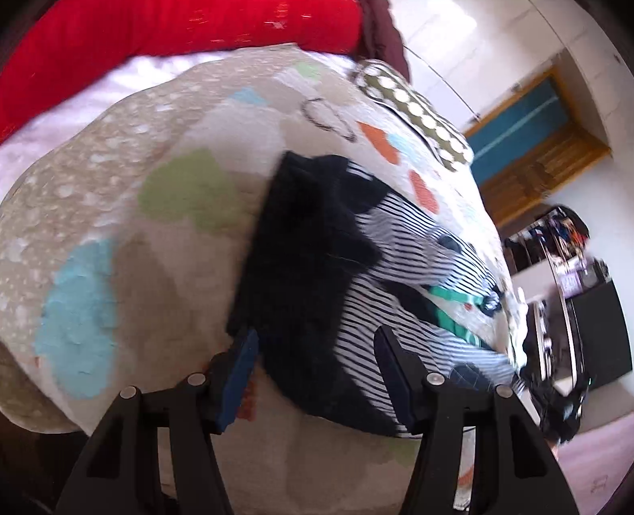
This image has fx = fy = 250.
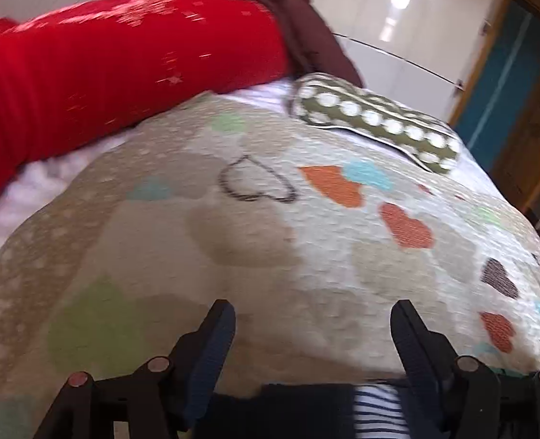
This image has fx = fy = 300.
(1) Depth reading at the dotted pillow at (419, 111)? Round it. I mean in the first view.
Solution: ~0.52 m
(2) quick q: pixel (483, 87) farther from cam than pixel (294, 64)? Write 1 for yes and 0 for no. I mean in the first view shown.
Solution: 1
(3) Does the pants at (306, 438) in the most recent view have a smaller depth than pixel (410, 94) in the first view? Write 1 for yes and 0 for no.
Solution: 1
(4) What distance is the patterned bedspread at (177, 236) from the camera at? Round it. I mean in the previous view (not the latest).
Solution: ~0.15 m
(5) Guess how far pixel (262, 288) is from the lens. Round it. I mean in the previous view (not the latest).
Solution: ~0.16 m
